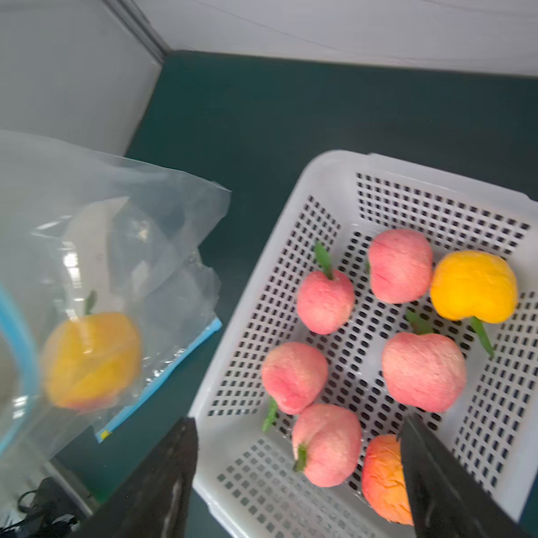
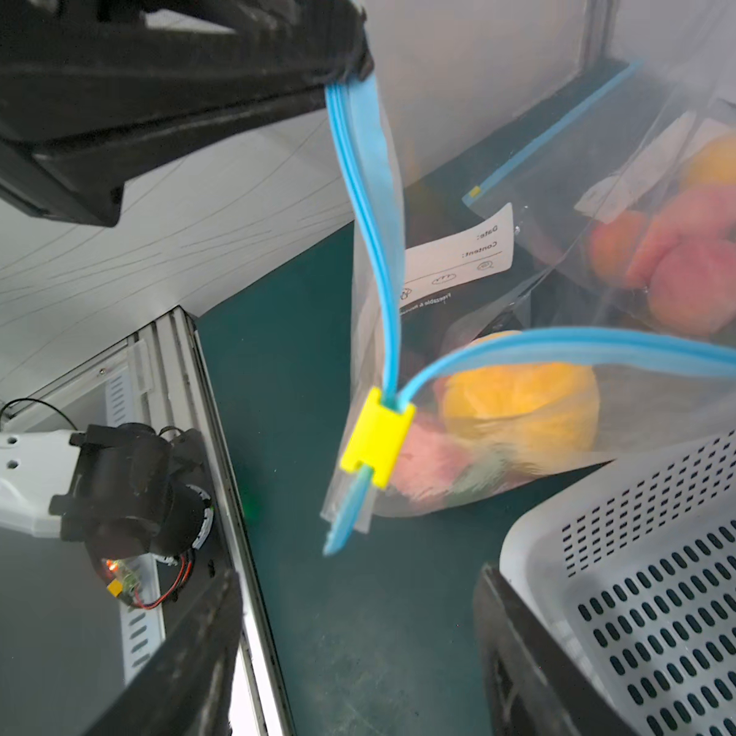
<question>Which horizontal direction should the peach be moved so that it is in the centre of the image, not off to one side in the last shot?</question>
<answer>left</answer>
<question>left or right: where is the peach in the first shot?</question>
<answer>right</answer>
